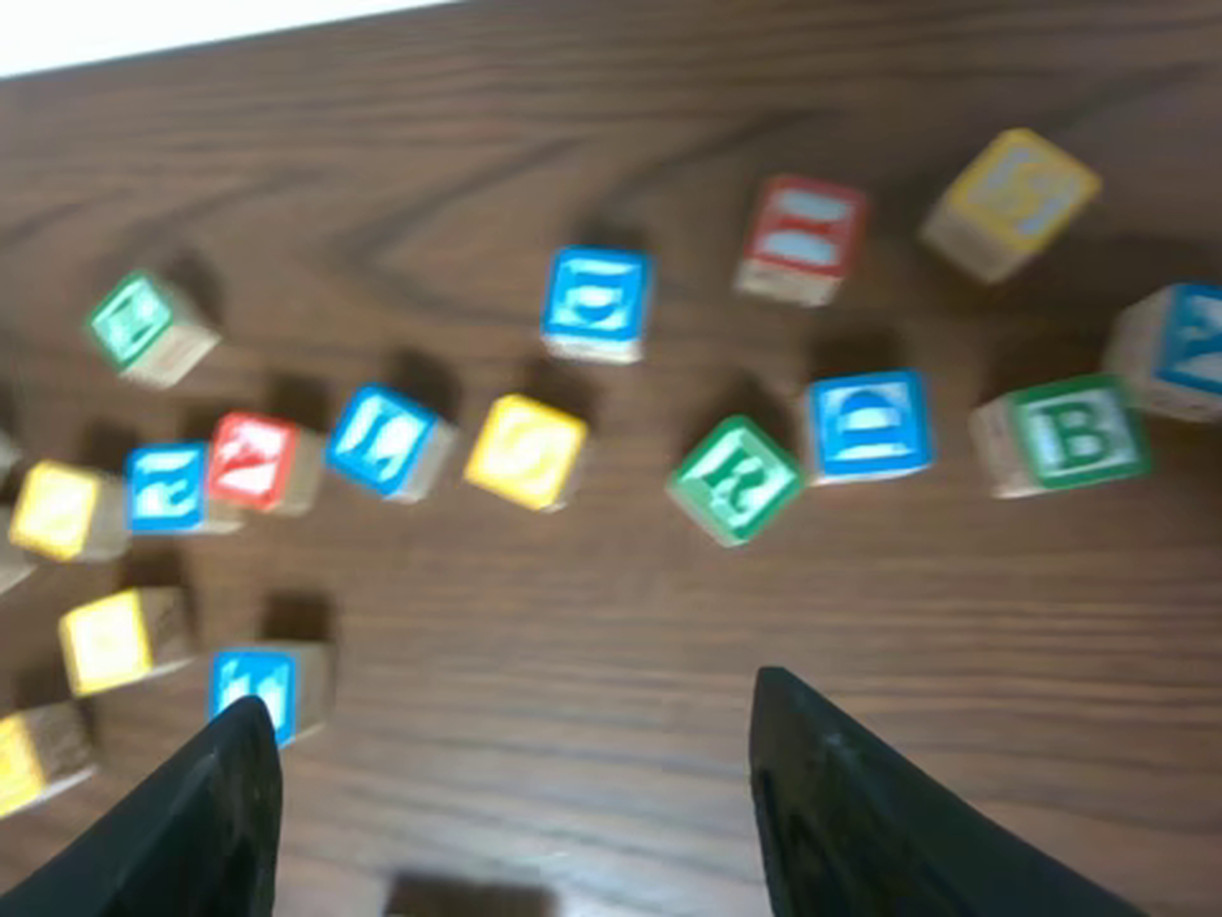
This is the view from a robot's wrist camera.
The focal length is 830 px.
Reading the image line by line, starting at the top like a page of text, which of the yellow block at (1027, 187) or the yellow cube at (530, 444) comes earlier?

The yellow block.

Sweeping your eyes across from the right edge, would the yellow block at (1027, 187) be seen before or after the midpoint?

Before.

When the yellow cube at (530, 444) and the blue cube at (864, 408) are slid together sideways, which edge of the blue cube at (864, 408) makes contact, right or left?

Left.

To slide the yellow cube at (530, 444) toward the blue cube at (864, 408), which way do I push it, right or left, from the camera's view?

Right.

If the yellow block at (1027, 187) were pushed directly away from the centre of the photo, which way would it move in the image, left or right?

Right.

